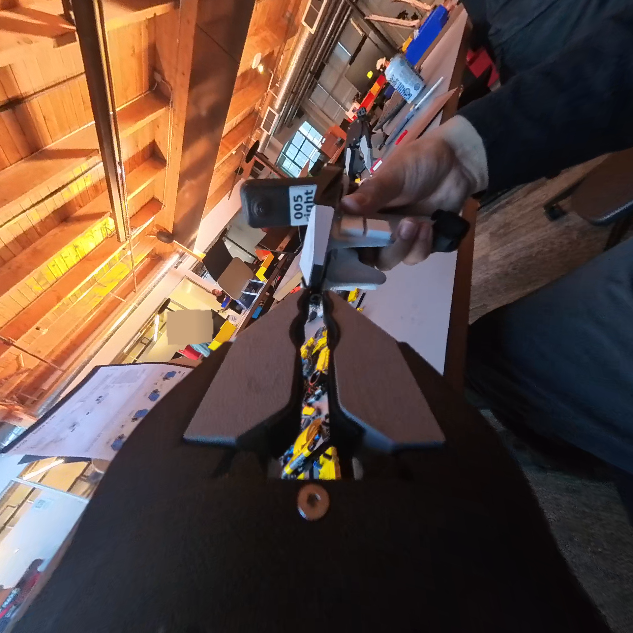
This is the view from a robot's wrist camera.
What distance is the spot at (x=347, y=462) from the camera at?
I'd estimate 0.269 meters.
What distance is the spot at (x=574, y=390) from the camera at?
I'd estimate 0.272 meters.
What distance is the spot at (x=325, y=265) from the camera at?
I'd estimate 0.160 meters.
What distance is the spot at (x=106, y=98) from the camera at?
I'd estimate 2.787 meters.
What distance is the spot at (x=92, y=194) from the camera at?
I'd estimate 4.151 meters.
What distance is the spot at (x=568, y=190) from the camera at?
I'd estimate 0.997 meters.
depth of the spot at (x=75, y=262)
Looks like 4.852 meters.
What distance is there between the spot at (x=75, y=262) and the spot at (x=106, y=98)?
3.285 meters or so.
